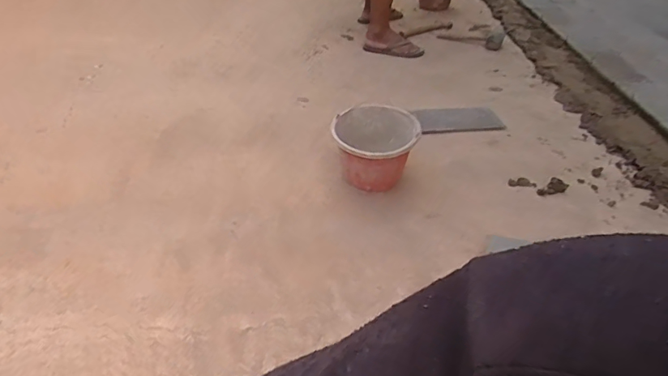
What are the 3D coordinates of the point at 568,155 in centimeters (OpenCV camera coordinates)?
(70.1, -9.8, 144.5)

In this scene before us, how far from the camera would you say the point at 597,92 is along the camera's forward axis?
5.756 ft

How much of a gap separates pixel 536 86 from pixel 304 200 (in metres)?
1.16

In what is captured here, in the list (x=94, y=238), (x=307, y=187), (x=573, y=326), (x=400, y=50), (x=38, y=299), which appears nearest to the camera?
(x=573, y=326)

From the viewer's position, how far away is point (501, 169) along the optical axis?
1.41 meters

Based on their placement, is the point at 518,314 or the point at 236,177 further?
the point at 236,177

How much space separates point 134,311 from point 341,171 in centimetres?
65.6

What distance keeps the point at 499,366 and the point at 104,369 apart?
88.6cm

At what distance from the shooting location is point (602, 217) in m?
1.26

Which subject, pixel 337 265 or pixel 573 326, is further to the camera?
pixel 337 265

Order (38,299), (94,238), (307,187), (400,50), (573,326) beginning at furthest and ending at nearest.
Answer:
(400,50) → (307,187) → (94,238) → (38,299) → (573,326)

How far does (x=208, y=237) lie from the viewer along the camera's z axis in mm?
1150

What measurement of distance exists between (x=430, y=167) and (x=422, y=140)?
17.0 cm

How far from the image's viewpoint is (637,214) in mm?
1250

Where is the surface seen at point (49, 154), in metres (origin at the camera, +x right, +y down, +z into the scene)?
(-0.877, -0.104, 1.489)

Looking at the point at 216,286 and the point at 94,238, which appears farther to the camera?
the point at 94,238

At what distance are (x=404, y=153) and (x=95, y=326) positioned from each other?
2.581 feet

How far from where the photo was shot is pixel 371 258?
3.673ft

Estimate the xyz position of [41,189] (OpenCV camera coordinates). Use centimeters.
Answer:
(-78.9, 0.3, 130.6)

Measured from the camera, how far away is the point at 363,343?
0.20 m

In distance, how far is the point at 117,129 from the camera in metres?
1.60

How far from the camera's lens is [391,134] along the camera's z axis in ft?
4.70

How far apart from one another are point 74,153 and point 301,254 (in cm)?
84.7
